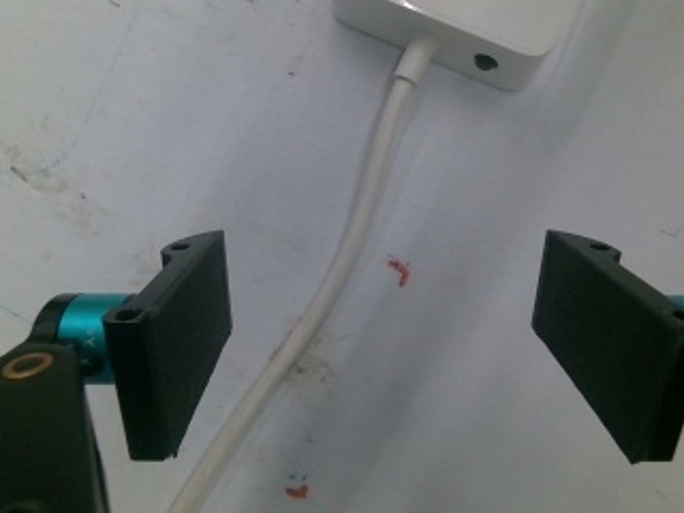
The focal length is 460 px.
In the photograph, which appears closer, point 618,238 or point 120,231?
point 618,238

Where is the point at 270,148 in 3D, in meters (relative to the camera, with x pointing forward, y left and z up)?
(0.189, 0.029, 0.044)

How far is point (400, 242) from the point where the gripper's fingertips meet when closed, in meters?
0.070

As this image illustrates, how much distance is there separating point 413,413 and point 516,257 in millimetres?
71

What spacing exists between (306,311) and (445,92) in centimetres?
10.2

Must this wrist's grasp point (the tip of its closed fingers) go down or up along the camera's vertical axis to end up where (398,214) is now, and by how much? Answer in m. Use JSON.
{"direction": "up", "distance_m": 0.023}

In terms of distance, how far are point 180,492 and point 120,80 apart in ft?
0.571

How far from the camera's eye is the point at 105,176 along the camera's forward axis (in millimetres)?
196

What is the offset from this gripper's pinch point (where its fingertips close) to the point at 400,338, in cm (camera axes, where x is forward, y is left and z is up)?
(6.6, -1.2, -2.5)

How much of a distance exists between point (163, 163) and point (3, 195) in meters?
0.075

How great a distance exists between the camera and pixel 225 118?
19.1cm

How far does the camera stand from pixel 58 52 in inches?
7.94

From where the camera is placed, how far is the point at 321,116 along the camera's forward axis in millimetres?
187

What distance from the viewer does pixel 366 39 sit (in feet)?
0.613

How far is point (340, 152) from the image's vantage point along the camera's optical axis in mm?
185

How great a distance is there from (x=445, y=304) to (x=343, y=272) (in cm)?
4.1

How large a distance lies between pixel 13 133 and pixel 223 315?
15.8cm

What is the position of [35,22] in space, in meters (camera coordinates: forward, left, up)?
(0.204, 0.137, 0.105)

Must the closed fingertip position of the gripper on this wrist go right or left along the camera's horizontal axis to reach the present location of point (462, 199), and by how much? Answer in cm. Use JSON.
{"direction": "right", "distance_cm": 3.6}

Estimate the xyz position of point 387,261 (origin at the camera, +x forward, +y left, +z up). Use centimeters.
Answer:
(18.1, -1.8, -0.2)

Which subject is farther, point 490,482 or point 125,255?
point 125,255

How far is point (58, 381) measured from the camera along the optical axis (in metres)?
0.063

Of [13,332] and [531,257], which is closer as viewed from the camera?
[531,257]

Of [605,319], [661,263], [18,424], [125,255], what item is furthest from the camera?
[125,255]

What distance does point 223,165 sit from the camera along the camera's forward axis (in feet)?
0.624

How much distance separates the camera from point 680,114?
17.2 cm

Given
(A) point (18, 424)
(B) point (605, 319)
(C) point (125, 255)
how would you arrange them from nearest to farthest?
(A) point (18, 424)
(B) point (605, 319)
(C) point (125, 255)
